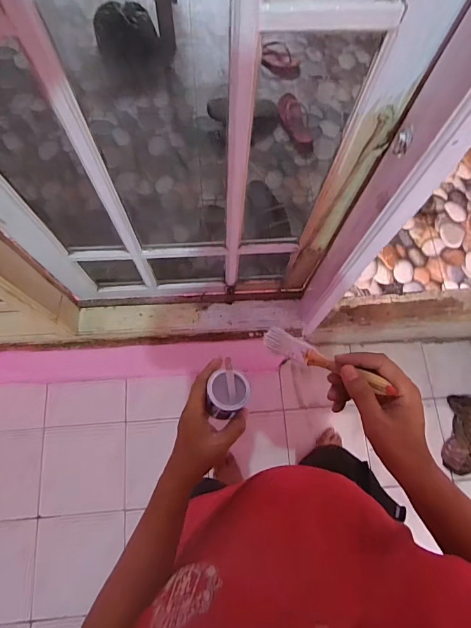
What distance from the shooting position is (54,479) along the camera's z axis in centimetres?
142.3

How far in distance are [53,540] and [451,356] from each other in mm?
1690

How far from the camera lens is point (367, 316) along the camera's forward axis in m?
1.272

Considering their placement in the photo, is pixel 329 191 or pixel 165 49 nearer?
pixel 329 191

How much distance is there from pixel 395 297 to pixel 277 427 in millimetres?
656

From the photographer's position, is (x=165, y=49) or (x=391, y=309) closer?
(x=391, y=309)

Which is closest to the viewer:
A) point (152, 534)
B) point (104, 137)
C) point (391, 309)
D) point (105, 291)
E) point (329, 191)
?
point (152, 534)

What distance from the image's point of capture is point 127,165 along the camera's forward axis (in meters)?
1.355

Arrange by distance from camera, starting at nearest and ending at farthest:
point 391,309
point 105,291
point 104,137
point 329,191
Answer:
point 329,191
point 105,291
point 391,309
point 104,137

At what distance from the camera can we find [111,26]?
4.866 feet

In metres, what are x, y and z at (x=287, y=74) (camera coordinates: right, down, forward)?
(0.228, -1.055, 1.646)

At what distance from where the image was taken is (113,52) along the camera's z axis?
1529 millimetres

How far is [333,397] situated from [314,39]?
1767mm

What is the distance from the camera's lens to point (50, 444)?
1448 millimetres

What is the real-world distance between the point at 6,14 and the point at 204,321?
76.2 cm

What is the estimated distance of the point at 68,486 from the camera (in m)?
1.423

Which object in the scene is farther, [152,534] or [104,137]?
[104,137]

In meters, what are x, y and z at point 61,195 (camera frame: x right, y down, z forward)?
(-0.632, -0.434, 1.361)

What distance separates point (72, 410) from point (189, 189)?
0.980 metres

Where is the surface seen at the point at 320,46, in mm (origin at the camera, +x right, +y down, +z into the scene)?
(369, -1156, 1614)

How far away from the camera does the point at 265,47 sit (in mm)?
1591

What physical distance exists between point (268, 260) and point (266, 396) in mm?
557

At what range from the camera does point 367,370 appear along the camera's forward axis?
39.9 cm
